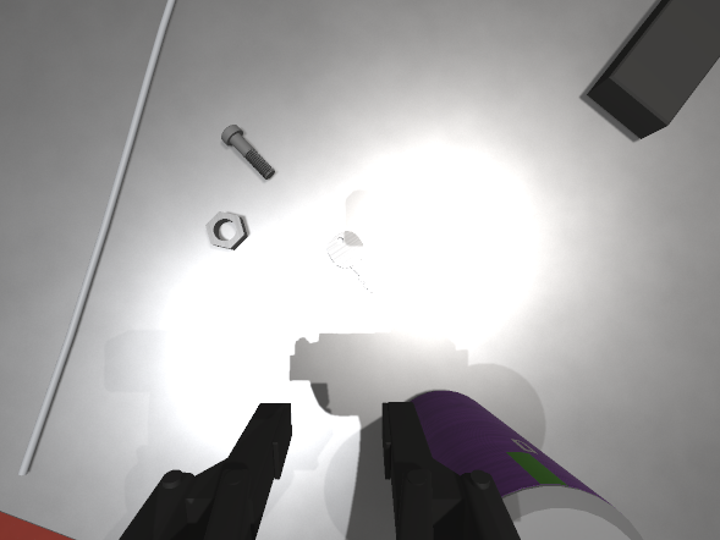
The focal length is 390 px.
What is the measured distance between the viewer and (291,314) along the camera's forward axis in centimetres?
23.1

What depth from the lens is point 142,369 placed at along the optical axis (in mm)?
223

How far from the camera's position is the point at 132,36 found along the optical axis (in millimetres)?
234

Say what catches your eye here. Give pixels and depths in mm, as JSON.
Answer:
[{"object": "can", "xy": [523, 481], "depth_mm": 120}, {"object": "bolt", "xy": [246, 150], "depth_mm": 224}, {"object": "block", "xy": [675, 49], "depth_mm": 232}, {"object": "nut", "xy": [218, 222], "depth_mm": 224}]

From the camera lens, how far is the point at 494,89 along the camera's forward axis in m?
0.247

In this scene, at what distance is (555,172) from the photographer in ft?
0.810

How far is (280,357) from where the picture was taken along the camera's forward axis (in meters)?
0.229

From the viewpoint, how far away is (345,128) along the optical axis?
23.9 centimetres

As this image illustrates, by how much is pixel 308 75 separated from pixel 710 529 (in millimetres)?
369

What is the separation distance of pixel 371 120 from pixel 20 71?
209mm

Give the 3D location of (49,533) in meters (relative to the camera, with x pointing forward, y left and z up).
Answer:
(0.807, 0.632, -0.537)

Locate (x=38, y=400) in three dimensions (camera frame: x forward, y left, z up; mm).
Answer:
(219, 179, -72)

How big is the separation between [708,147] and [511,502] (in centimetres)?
27.5

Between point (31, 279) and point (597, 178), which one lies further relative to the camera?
point (597, 178)

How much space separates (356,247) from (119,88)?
0.171 m

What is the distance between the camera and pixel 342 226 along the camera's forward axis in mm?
236

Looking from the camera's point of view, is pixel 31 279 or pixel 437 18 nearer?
pixel 31 279
